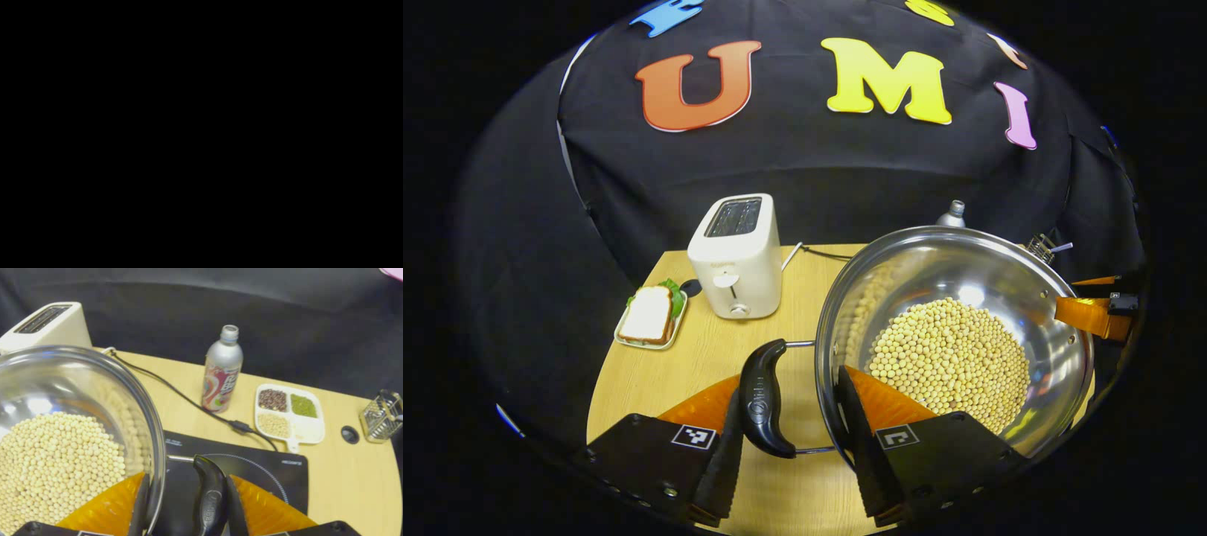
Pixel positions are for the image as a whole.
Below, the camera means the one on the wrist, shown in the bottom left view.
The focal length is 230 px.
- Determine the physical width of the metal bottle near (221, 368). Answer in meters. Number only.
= 0.061
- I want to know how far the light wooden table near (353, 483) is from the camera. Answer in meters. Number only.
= 0.312
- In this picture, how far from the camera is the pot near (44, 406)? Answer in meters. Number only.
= 0.234
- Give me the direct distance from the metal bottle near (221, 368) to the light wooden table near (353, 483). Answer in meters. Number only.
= 0.362
